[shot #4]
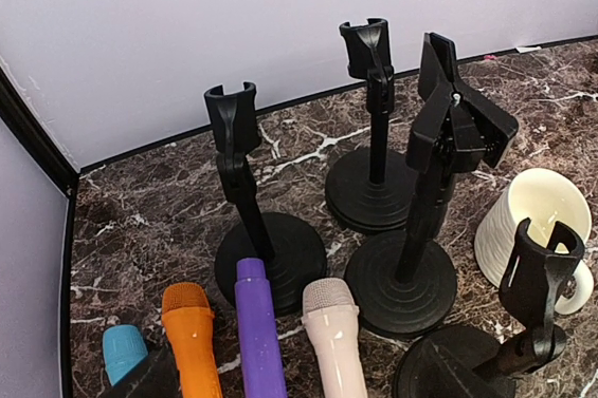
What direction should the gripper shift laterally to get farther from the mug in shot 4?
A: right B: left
B
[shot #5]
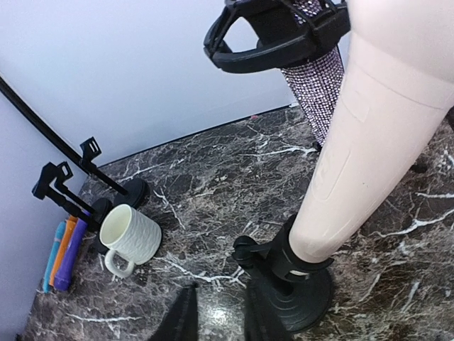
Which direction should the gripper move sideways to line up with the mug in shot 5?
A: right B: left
B
